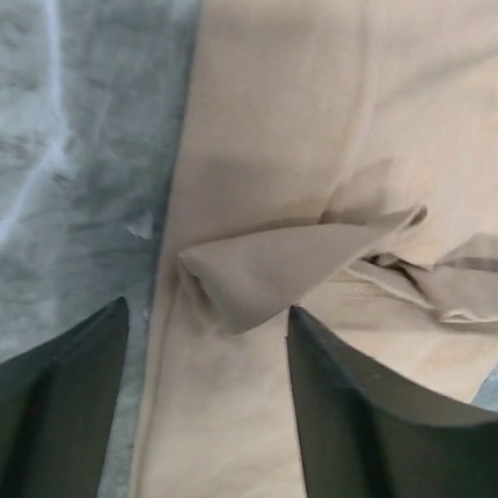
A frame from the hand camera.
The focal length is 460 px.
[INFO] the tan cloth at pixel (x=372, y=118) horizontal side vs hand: Right
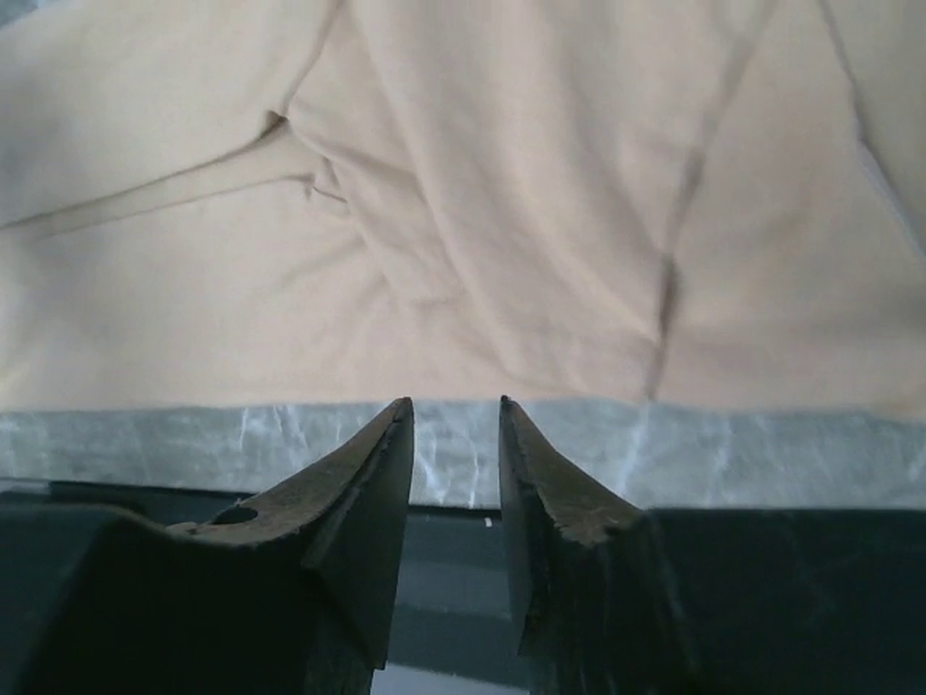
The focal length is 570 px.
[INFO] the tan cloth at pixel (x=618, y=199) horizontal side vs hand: Right
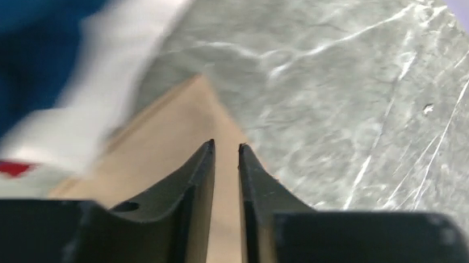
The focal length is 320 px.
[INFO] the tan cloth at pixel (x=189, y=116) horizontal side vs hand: Left
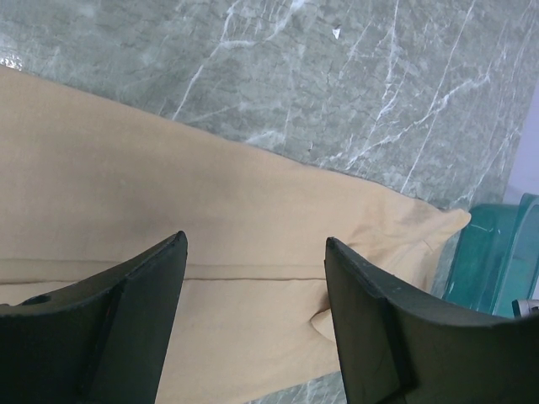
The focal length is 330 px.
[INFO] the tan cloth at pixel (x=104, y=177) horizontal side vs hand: Left
